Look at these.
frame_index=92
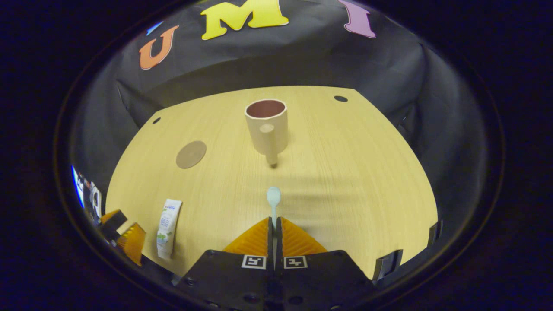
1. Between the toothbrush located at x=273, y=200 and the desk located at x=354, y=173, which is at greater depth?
desk
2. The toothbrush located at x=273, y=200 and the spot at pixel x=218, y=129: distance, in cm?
30.6
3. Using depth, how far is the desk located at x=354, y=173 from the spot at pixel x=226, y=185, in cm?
24.9
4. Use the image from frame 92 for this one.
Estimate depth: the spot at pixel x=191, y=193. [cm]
23.0
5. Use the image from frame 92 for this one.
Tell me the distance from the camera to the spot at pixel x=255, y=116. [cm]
26.4
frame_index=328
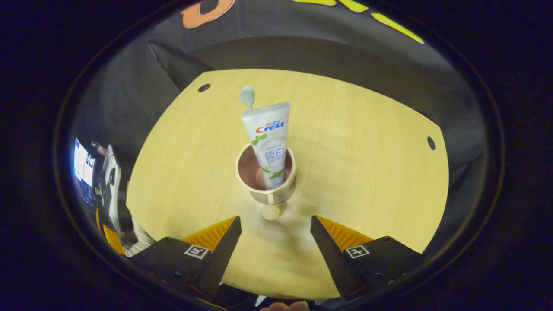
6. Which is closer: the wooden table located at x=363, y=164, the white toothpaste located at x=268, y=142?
white toothpaste
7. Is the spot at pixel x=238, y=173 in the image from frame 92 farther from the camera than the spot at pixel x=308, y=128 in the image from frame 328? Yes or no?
no
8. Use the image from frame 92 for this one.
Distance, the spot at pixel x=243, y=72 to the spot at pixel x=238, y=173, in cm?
49.8
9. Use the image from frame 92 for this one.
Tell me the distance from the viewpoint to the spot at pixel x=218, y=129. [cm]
35.5
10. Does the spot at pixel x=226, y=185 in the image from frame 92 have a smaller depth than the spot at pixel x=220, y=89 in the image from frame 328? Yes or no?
yes
